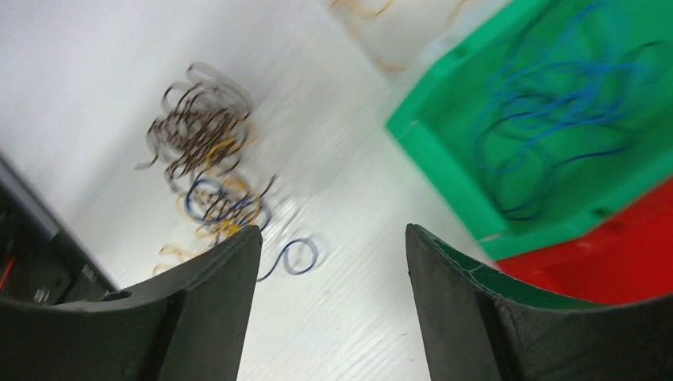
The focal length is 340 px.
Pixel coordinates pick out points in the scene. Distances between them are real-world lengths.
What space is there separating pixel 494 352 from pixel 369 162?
0.22m

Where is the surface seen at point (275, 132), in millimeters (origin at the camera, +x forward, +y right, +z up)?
(294, -50, 51)

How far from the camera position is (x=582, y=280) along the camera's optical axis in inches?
9.52

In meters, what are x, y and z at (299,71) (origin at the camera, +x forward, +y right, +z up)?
(0.289, -0.030, 0.102)

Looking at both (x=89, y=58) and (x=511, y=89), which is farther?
(x=89, y=58)

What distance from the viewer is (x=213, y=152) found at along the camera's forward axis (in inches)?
11.92

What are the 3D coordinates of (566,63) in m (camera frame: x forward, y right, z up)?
(0.242, 0.165, 0.092)

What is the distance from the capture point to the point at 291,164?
0.954ft

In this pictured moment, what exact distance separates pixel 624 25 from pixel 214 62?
311mm

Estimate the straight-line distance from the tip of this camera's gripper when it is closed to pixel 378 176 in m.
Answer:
0.13

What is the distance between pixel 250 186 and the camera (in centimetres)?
29.9

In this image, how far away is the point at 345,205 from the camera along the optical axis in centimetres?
28.1

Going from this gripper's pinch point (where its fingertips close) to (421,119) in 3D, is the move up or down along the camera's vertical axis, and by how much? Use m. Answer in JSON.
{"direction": "up", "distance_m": 0.064}

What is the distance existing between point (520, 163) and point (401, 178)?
0.281 ft

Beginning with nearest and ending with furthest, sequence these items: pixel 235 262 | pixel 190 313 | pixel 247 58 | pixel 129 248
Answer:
pixel 190 313
pixel 235 262
pixel 247 58
pixel 129 248

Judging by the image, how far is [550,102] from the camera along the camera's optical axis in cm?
24.3

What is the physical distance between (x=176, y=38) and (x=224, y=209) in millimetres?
165

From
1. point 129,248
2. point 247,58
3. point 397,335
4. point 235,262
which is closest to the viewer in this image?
point 235,262

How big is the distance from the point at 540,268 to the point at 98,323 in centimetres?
22.4

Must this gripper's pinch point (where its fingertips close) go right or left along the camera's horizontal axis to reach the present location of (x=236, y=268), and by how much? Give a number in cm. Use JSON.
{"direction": "left", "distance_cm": 3.0}

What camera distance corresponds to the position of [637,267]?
235mm

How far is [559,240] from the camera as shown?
184 millimetres

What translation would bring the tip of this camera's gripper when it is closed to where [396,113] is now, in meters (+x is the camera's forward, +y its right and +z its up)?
(0.081, 0.043, 0.069)

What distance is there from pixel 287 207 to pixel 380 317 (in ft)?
0.39

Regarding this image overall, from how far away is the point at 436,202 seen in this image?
0.27 metres

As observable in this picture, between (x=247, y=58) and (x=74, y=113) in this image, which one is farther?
(x=74, y=113)

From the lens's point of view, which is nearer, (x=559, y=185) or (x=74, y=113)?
(x=559, y=185)
